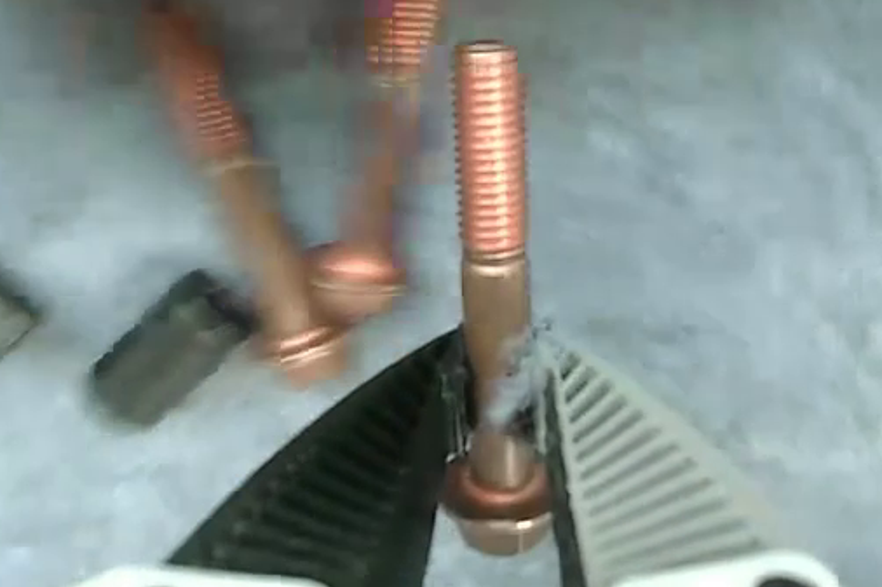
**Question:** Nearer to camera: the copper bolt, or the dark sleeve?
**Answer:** copper bolt

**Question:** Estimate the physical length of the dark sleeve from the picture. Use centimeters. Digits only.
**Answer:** 3.5

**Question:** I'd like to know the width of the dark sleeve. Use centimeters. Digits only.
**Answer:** 1.7

